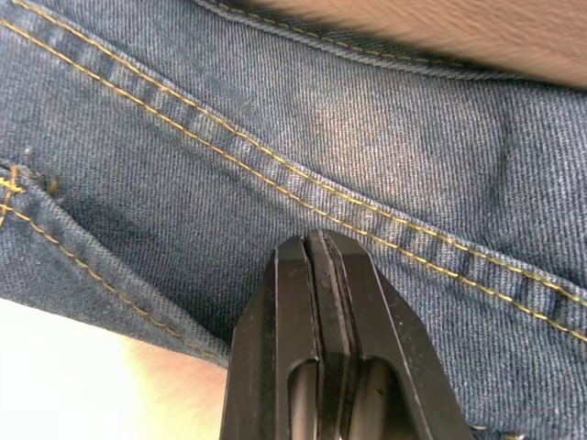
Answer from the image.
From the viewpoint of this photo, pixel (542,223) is 8.8 centimetres away.
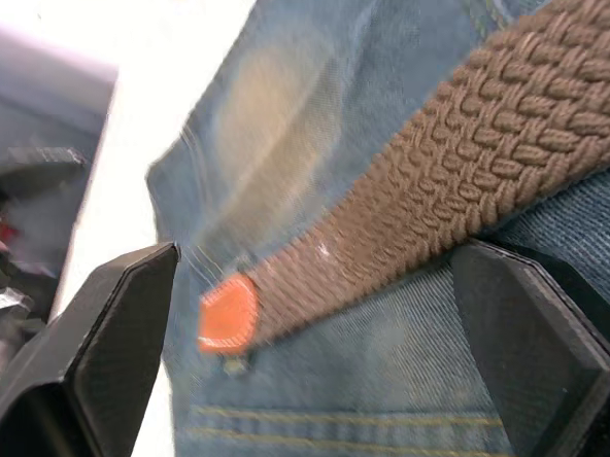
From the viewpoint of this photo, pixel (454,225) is 9.1 centimetres away.
